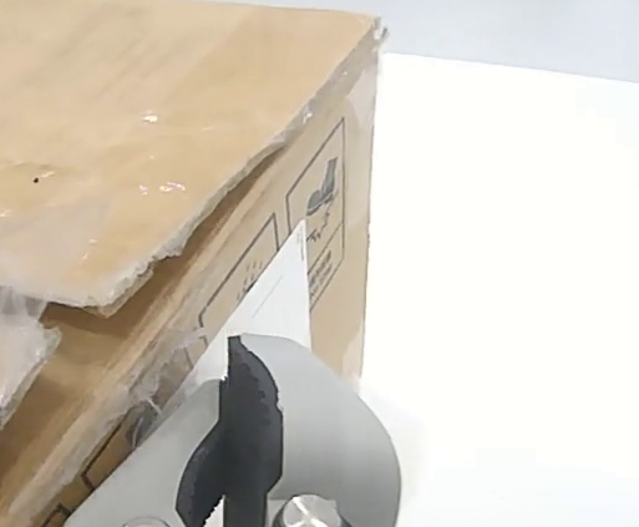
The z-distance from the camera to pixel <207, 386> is 4.8 inches.
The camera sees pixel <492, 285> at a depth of 12.8 inches.
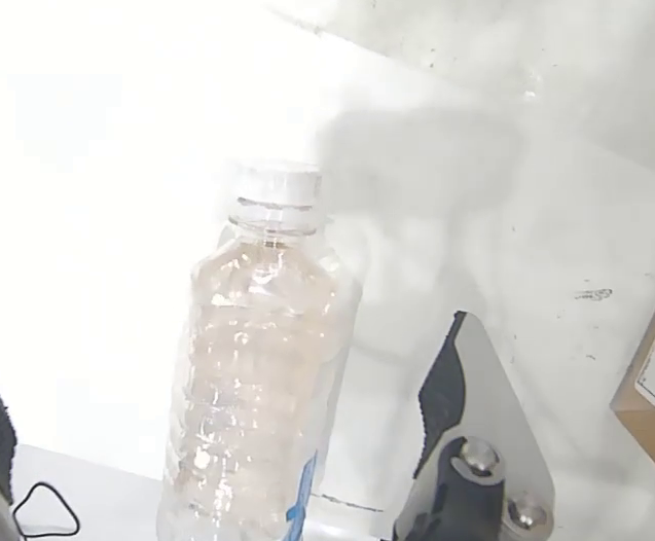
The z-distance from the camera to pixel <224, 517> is 7.3 inches.
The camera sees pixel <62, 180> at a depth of 8.1 inches.
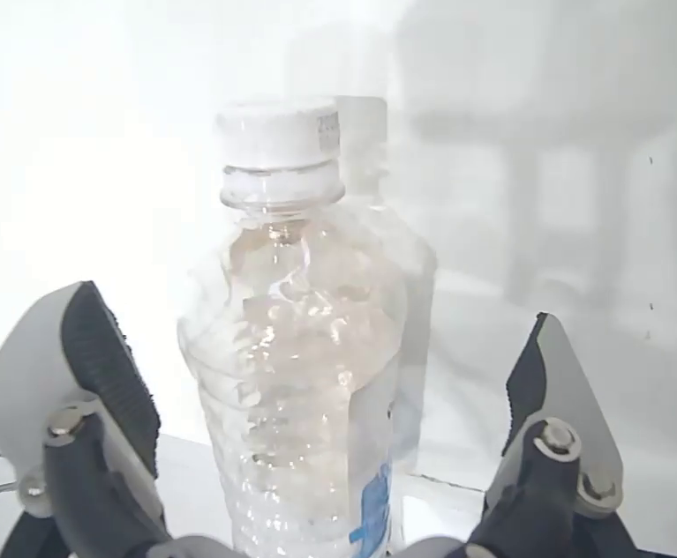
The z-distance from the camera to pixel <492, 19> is 4.2 inches.
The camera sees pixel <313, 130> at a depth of 3.7 inches.
